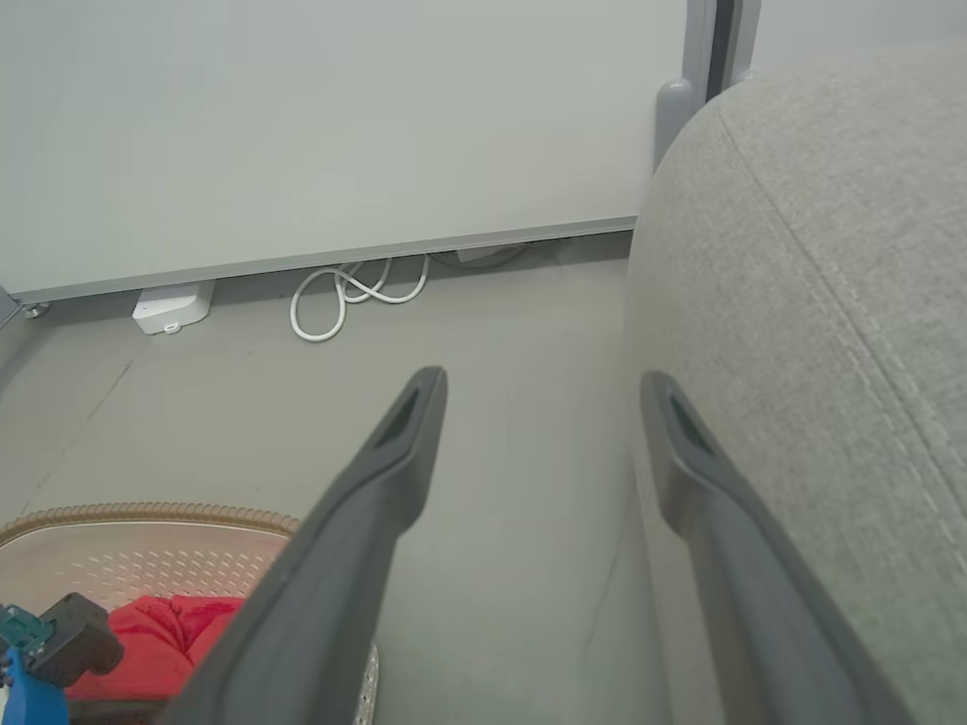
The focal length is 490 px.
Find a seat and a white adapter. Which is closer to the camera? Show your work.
Seat: at (914, 303), depth ≈ 12.6 cm
White adapter: at (170, 307), depth ≈ 70.0 cm
Depths: 12.6 < 70.0
Closer to the camera: seat
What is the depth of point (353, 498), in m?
0.073
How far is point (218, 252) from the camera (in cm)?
65.2
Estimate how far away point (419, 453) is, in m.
0.083
